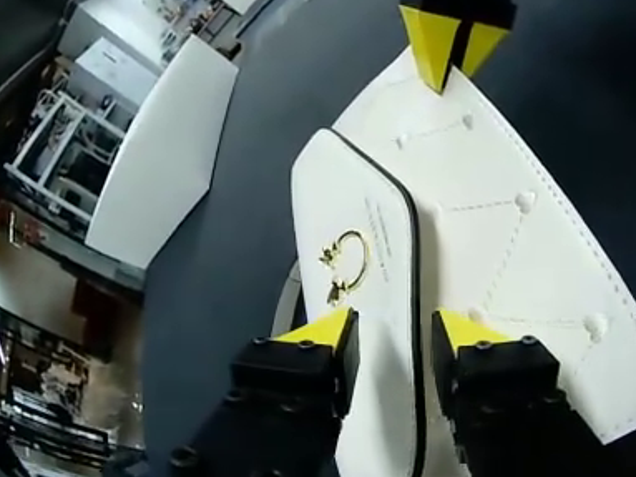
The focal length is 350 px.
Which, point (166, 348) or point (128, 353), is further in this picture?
point (128, 353)

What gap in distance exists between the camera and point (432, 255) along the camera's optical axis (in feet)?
0.439

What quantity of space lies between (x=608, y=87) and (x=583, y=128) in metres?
0.033

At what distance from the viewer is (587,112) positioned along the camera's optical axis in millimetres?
141

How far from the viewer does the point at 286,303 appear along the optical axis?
275mm

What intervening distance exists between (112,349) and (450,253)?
15.621 feet

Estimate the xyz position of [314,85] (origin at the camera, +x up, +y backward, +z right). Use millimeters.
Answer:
(182, -396, -9)

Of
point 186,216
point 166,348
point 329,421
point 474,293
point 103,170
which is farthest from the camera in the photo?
point 103,170

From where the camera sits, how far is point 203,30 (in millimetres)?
4417

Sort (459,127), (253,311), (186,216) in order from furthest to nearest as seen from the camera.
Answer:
(186,216) → (253,311) → (459,127)

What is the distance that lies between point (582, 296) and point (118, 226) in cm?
66.3

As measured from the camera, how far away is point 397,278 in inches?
5.21

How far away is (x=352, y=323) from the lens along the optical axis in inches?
4.51

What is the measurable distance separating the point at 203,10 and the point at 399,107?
5.783m

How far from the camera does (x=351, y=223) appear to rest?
0.538 feet

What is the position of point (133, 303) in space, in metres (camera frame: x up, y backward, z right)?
(-0.760, -3.473, -2.059)

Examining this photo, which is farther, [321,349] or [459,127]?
[459,127]

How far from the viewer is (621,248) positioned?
11.2 cm

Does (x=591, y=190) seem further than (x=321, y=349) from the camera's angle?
Yes

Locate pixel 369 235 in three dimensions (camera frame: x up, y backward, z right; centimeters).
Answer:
(0.1, -15.1, 2.2)

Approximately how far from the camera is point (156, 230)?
1.923 ft

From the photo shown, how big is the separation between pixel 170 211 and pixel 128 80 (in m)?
4.792

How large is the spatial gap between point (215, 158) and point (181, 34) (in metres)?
5.536
